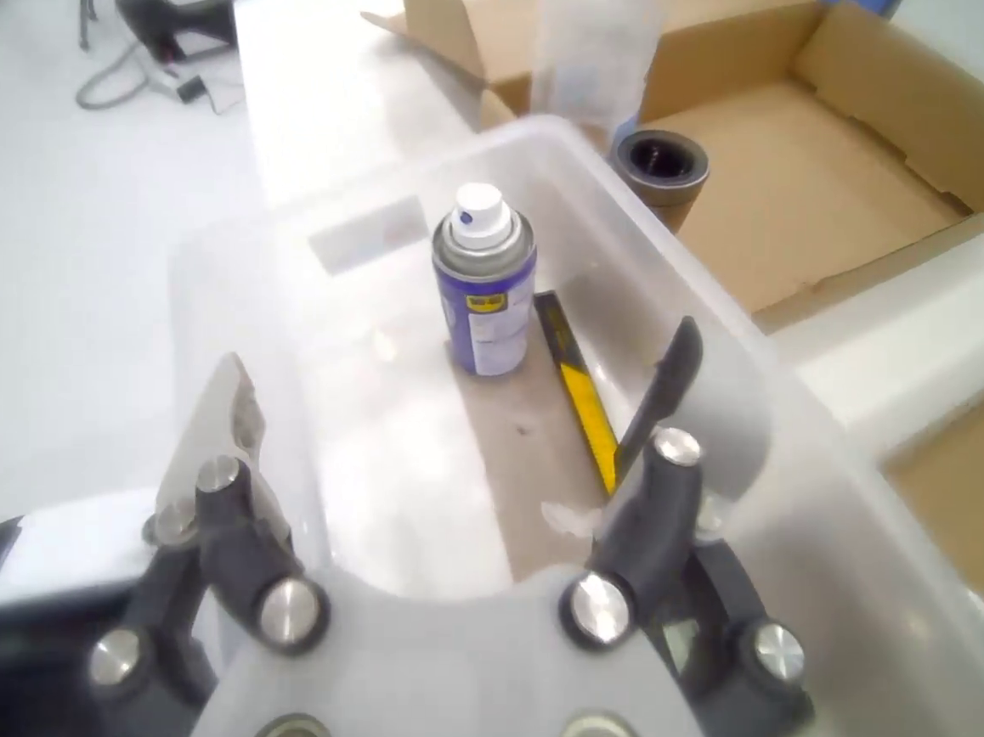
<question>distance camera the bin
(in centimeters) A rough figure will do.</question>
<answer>14 centimeters, roughly.</answer>
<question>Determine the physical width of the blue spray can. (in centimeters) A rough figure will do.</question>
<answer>It measures about 4 centimeters.</answer>
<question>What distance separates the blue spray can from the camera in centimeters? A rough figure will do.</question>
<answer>It's roughly 16 centimeters from the lens.</answer>
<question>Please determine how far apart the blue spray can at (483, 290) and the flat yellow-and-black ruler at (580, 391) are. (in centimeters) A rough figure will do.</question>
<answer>Straight line: 9 centimeters.</answer>
